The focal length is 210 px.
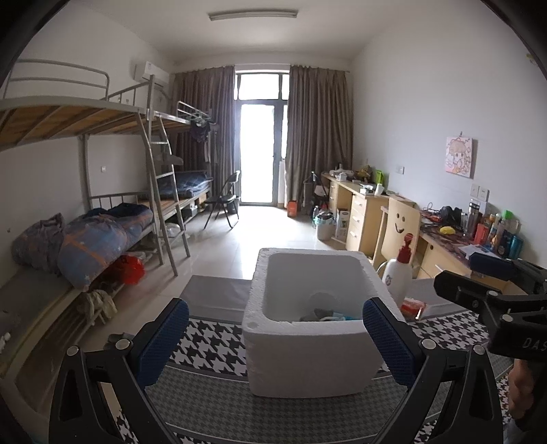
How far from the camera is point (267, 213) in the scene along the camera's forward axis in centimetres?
345.0

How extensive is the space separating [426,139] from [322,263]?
74.02 inches

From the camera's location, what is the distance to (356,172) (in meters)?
2.748

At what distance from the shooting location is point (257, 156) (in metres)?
3.526

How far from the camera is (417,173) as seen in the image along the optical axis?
1587mm

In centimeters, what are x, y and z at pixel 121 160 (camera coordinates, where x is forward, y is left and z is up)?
(210.7, 202.4, 102.5)

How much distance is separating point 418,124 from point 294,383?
2191mm

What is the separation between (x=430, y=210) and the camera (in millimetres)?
1294

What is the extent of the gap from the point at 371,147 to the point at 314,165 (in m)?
1.129

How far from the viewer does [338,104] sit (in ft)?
9.802

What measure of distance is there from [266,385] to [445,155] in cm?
184.7

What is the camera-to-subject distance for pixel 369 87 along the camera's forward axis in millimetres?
2279

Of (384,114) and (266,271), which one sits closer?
(266,271)

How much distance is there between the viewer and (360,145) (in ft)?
9.561

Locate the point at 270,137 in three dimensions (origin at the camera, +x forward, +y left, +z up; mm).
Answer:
(3409, 67, 1770)

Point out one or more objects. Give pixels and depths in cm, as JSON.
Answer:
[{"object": "smiley-face chair", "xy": [398, 222], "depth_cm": 110.5}, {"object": "white foam box", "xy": [308, 359], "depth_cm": 18.8}, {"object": "houndstooth tablecloth", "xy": [212, 345], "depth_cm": 32.0}]

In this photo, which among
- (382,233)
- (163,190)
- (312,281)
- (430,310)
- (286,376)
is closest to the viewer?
(286,376)

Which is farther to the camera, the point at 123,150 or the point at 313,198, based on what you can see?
the point at 313,198
